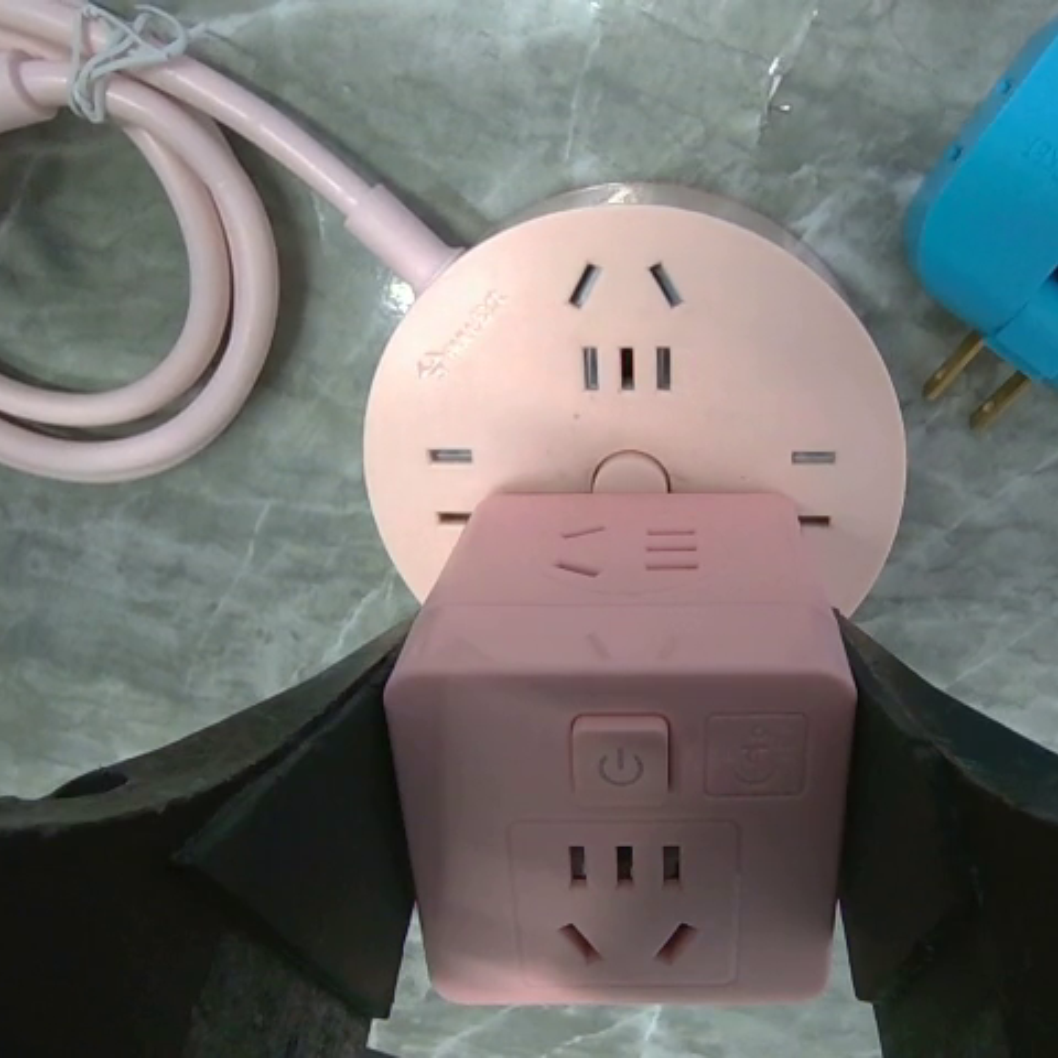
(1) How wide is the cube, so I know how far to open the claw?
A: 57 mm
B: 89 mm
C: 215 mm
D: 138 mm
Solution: A
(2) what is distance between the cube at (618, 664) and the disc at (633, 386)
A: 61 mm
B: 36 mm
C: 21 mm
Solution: A
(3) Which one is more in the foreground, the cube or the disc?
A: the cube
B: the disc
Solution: A
